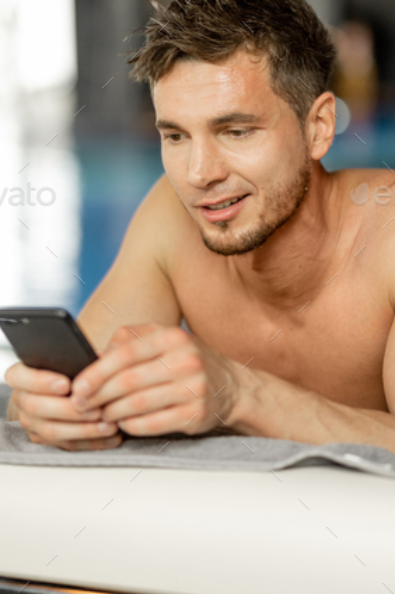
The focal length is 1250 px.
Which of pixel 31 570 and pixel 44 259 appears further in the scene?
pixel 44 259

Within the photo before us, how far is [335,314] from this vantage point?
185 centimetres

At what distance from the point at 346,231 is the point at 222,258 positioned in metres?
0.22

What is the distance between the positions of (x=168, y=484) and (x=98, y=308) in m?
0.70

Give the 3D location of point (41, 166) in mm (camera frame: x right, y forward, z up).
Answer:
(-1391, 11082, 1164)

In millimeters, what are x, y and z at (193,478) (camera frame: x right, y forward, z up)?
(-4, 1302, -185)

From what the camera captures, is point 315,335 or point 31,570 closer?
point 31,570

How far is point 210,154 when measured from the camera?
63.1 inches

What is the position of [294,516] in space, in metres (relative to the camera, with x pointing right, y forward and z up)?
(0.09, 1.23, -0.21)

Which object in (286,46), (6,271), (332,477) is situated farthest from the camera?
(6,271)

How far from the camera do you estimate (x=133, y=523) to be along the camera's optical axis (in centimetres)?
129

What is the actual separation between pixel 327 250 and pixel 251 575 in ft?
2.28

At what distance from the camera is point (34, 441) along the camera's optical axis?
1502 mm

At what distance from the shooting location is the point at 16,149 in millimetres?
12265

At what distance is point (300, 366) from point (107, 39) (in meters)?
15.5

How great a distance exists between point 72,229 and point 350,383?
581 centimetres

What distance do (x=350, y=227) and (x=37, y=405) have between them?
0.60 metres

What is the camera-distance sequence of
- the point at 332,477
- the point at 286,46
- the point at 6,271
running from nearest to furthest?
the point at 332,477, the point at 286,46, the point at 6,271

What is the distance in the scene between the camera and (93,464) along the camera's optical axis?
4.48ft

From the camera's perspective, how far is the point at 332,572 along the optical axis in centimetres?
122

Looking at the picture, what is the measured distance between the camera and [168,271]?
79.5 inches

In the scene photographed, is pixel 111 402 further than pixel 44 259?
No

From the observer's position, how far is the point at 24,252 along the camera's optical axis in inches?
271
